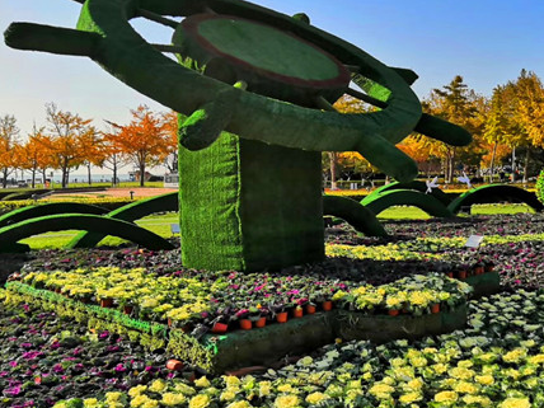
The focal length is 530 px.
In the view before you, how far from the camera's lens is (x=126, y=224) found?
7047 mm

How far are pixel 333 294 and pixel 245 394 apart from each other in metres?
1.31

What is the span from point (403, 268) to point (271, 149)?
70.0 inches

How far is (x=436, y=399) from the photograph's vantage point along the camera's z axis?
8.90 feet

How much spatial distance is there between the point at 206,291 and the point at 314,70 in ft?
7.66

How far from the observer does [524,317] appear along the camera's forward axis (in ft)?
13.8

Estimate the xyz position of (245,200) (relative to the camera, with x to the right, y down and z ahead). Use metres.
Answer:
(-0.23, -0.03, 4.97)

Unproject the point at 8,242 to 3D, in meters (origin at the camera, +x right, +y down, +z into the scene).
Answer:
(-3.22, 0.47, 6.87)

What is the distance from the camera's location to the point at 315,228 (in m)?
5.46

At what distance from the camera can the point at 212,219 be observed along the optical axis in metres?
5.20

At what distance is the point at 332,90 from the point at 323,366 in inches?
107

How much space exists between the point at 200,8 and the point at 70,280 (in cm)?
296

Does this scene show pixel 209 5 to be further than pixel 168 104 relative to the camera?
Yes

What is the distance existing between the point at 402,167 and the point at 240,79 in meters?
1.61

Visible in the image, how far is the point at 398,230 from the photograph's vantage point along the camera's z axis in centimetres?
990

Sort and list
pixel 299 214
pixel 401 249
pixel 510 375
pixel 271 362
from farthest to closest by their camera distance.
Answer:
pixel 401 249
pixel 299 214
pixel 271 362
pixel 510 375

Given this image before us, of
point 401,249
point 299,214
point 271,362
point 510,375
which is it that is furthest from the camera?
point 401,249

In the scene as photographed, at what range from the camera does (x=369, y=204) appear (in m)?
10.5

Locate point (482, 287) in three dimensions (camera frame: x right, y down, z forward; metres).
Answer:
(2.10, 0.84, 5.06)

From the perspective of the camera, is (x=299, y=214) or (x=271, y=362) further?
(x=299, y=214)

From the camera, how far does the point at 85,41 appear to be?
4039mm

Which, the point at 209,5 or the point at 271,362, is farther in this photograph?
the point at 209,5

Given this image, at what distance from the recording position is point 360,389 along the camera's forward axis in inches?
116
